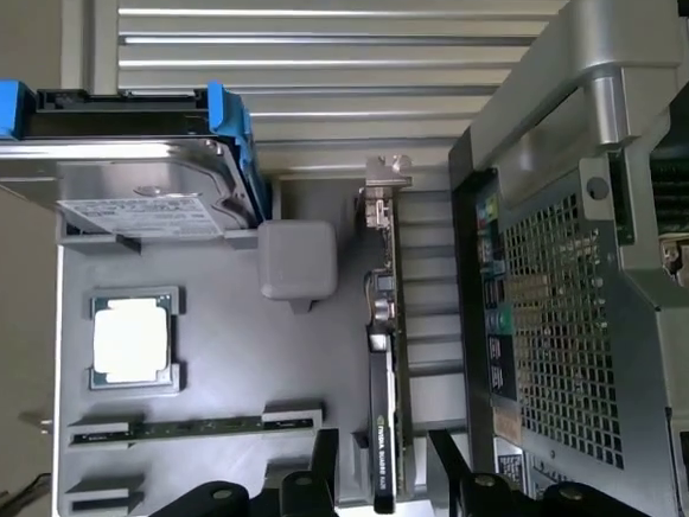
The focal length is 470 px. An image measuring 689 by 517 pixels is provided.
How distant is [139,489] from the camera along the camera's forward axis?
0.27 m

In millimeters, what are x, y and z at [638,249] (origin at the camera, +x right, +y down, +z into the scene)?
(109, -3, 171)

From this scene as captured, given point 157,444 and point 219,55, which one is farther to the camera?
point 219,55

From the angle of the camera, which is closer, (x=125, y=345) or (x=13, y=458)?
(x=125, y=345)

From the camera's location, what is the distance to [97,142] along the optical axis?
0.526 feet

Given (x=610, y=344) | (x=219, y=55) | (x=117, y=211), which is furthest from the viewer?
(x=219, y=55)

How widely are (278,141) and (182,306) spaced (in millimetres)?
130

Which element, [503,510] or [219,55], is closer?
[503,510]

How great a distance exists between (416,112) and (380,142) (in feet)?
0.12

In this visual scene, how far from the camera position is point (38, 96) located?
0.16 meters

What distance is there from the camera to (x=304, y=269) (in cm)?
16.7

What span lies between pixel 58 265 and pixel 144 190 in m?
0.14

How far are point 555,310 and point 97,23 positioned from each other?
351mm

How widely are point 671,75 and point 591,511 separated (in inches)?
6.18

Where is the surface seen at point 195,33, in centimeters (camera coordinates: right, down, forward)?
(-10.7, -16.1, 33.7)

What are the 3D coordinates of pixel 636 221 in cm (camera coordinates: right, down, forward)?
(11.0, -1.4, 17.3)

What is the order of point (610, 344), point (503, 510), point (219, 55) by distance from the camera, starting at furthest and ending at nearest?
1. point (219, 55)
2. point (610, 344)
3. point (503, 510)

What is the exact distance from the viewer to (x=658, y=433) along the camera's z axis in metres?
0.15

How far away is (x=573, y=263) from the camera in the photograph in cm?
20.1

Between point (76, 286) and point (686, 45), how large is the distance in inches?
13.01

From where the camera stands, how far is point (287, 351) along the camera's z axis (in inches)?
11.69

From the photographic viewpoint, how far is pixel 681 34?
0.17 meters

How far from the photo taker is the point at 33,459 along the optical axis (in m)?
1.05
